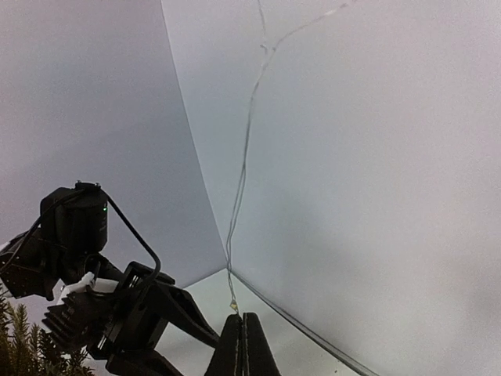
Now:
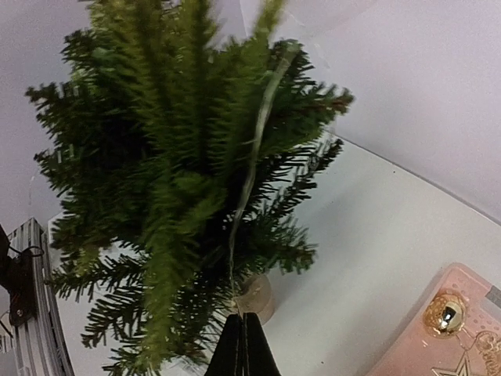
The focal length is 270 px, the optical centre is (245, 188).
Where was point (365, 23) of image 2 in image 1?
[300, 217]
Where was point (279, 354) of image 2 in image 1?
out of view
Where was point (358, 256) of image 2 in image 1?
out of view
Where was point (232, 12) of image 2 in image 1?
[194, 180]
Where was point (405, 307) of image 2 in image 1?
out of view
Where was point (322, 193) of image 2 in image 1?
out of view
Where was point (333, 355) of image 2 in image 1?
out of view
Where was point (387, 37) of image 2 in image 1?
[321, 236]
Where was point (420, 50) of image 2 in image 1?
[357, 254]
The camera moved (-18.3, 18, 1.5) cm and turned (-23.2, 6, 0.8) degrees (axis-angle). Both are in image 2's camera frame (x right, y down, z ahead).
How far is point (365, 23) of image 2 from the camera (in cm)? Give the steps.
In image 1: (300, 217)
Lens distortion: too large to triangulate
Depth by eye ≈ 40.5 cm
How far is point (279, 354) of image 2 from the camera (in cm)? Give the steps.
In image 1: out of view, so can't triangulate
Depth by eye ≈ 29.4 cm
